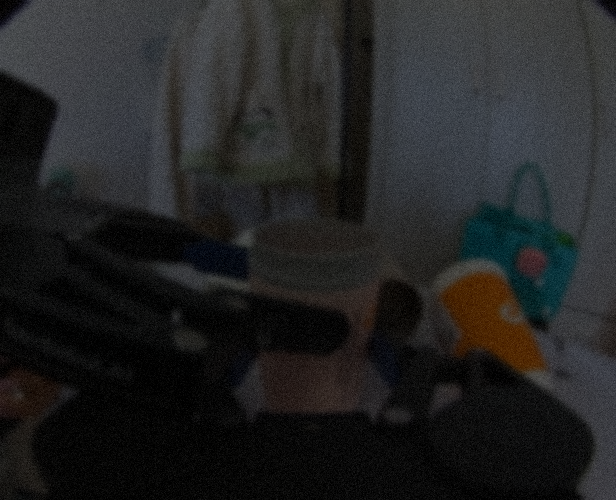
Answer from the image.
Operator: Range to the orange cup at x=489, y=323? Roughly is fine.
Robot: 7 in
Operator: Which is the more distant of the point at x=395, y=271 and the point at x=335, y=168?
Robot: the point at x=335, y=168
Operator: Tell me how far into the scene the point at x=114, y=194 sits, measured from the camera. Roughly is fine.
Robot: 43 in
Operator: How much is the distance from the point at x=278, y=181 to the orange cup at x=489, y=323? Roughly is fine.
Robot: 24 in
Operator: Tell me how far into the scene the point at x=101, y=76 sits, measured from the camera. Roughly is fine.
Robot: 30 in
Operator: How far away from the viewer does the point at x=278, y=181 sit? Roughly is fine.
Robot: 27 in
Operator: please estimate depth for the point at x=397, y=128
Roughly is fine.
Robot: 29 in
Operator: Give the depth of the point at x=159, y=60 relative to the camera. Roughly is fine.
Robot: 36 in
